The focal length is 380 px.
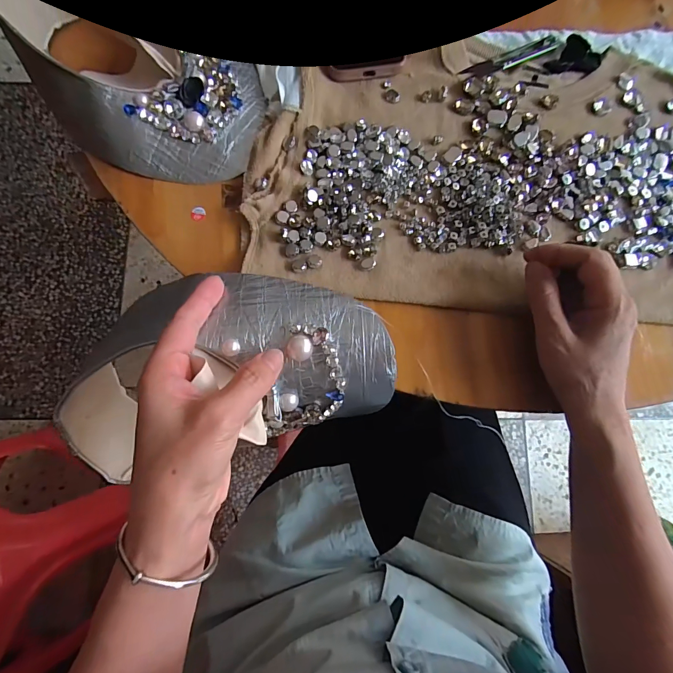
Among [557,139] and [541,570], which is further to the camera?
[541,570]

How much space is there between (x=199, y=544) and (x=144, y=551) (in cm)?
3.4

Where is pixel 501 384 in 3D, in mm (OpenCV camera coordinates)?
(136, 40, 309)

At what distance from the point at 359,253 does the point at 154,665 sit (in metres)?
0.305

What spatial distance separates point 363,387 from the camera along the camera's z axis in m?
0.258

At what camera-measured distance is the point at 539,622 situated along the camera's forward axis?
0.356 m

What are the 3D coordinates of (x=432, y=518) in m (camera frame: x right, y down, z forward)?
(0.094, 0.179, 0.370)

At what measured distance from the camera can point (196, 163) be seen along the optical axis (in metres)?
0.338

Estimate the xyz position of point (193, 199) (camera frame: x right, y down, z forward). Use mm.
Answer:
(-129, -124, 339)

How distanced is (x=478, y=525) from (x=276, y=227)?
33.5 centimetres

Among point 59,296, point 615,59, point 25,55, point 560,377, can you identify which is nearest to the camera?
point 560,377

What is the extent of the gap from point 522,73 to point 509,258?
0.186m

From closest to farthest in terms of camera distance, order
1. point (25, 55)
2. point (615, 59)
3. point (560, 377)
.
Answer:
point (560, 377)
point (25, 55)
point (615, 59)

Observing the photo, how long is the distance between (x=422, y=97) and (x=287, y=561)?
17.65 inches

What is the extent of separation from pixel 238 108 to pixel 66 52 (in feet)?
0.606

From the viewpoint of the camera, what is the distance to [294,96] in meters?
0.337

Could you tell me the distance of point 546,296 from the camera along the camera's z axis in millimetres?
270

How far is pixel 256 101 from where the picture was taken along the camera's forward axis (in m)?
0.349

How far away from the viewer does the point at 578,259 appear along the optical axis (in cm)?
26.7

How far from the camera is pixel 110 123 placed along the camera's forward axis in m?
0.322

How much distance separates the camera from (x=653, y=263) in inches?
12.60

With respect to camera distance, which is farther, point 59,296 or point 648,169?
point 59,296
